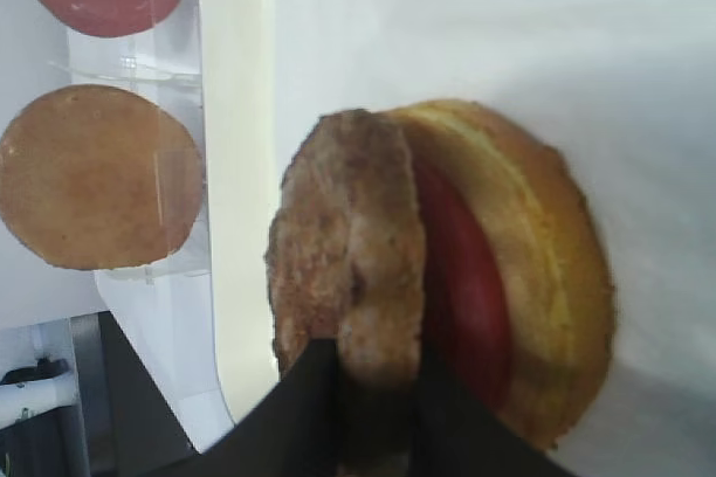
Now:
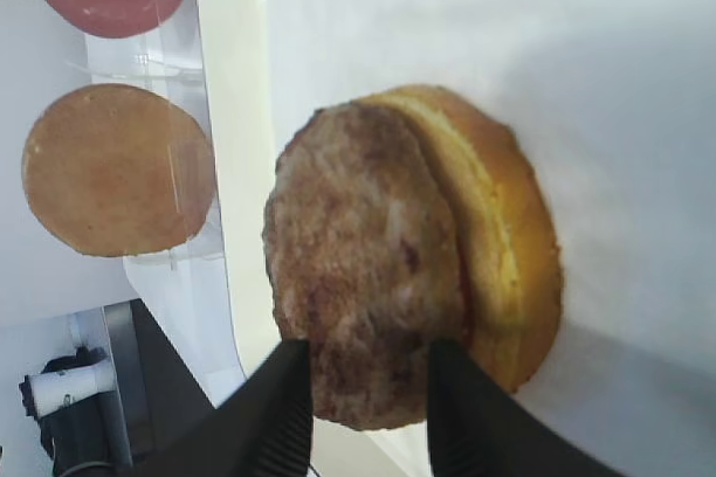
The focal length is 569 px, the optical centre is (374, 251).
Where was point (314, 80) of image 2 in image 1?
[322, 90]
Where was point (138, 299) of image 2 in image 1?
[107, 312]
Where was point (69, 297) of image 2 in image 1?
[34, 307]
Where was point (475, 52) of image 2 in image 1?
[518, 65]
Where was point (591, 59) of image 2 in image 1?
[663, 77]
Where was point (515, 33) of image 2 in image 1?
[568, 46]
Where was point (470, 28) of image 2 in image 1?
[513, 39]
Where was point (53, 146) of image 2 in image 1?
[29, 148]
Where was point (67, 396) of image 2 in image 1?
[25, 410]
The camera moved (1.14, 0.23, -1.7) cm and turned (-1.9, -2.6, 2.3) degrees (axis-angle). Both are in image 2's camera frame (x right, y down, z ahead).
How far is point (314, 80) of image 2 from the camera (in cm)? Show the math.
In image 1: (322, 90)
Lens distortion: small
Without the rotation = (322, 90) rotated by (1.9, 2.6, -2.3) degrees = (341, 72)
Parallax in x = 341 - 314 = 27 px
Pixels from centre = 341 - 374 = -33 px
Depth = (focal length · move right - pixels from centre · move ahead) / parallax = (569 · 1.14 - (-33) · (-1.7)) / 27 = (648.66 - 56.1) / 27 = 592.56 / 27 = 21.9 cm
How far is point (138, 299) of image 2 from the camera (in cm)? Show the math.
In image 1: (107, 312)
Lens distortion: small
Without the rotation = (107, 312) rotated by (1.9, 2.6, -2.3) degrees = (141, 302)
Parallax in x = 141 - 138 = 3 px, too small to triangulate
Estimated depth ≈ 79.6 cm
